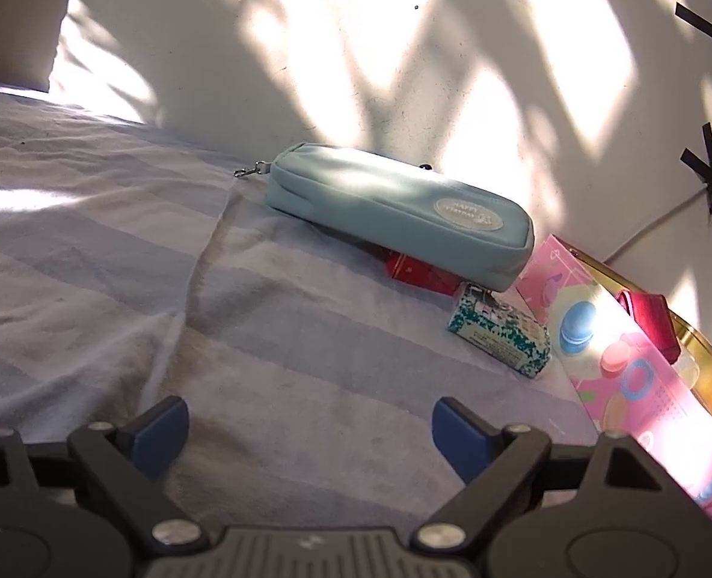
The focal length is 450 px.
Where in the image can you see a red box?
[419, 274]

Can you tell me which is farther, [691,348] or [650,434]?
[691,348]

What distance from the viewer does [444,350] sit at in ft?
0.90

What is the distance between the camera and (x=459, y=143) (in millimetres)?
452

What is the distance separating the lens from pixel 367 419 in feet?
0.64

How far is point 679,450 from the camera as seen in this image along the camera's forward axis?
0.676 feet

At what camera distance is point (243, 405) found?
0.557ft

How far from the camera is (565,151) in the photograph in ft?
1.49

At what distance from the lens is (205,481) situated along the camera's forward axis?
13.3cm

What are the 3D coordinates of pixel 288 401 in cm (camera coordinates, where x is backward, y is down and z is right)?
(-18.3, 4.7, -2.8)

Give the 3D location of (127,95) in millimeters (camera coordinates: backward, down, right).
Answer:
(-409, -215, -243)

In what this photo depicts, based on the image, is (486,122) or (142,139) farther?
(486,122)

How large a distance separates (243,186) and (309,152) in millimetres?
64

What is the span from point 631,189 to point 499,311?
0.33 m

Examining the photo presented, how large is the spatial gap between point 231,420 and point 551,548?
131 mm

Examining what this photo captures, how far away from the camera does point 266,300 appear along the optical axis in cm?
23.9

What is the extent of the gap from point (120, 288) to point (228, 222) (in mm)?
117

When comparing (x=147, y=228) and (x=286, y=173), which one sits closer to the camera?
(x=147, y=228)
